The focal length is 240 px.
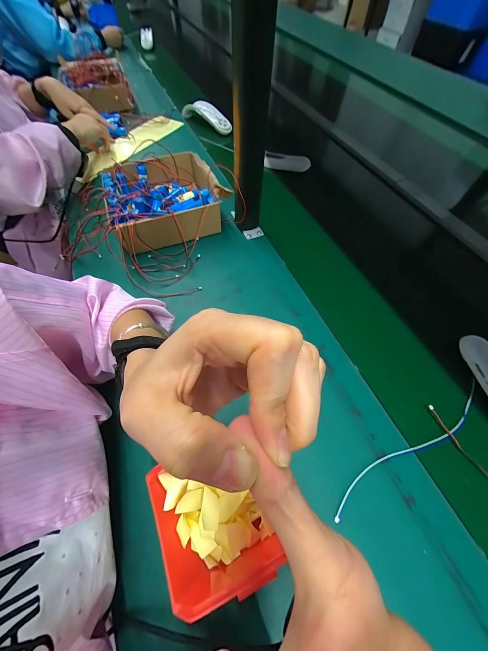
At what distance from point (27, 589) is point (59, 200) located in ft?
2.644

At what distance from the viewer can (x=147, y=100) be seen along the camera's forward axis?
0.857m

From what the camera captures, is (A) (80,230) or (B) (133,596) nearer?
(B) (133,596)

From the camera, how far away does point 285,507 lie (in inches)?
3.26

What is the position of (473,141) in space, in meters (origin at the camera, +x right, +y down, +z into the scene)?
(0.933, -0.748, 0.965)

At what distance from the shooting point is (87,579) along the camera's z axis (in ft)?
0.655

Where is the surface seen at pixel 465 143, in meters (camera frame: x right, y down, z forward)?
(0.936, -0.768, 1.001)

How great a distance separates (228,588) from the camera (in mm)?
218

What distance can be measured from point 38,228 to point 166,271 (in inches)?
18.21

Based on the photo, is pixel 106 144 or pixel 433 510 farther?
pixel 106 144

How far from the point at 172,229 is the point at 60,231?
393mm

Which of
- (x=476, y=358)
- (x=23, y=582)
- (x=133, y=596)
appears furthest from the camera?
(x=476, y=358)

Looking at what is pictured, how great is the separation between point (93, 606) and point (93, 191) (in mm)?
591

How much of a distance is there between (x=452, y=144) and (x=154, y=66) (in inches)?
53.11

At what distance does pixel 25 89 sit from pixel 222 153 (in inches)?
21.10

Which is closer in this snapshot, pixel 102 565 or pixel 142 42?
pixel 102 565

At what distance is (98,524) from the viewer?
0.222 metres

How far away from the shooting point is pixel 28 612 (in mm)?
157

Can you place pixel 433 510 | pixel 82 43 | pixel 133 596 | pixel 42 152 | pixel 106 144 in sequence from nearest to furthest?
1. pixel 133 596
2. pixel 433 510
3. pixel 42 152
4. pixel 106 144
5. pixel 82 43

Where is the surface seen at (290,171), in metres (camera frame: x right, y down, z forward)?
(0.129, -0.431, 0.663)

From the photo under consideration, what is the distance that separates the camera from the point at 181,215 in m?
0.441

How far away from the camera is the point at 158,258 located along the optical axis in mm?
464

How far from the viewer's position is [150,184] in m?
0.525
